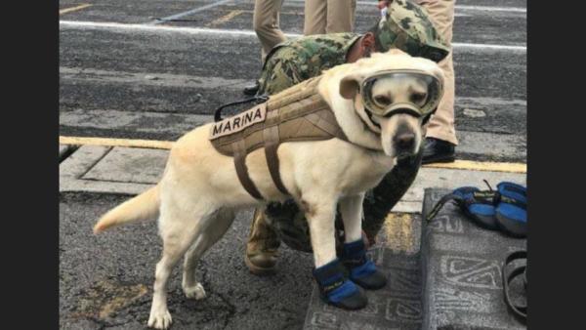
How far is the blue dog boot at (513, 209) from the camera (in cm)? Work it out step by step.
Opposite edges: (511, 182), (512, 236)
Real size ≈ 22.6 cm
Apparent size = √((512 - 511)² + (236 - 182)²) = 54 px
Focal length ≈ 700 px
Distance from the camera = focal length · real size / apparent size = 700 · 22.6 / 54 = 293.0 cm
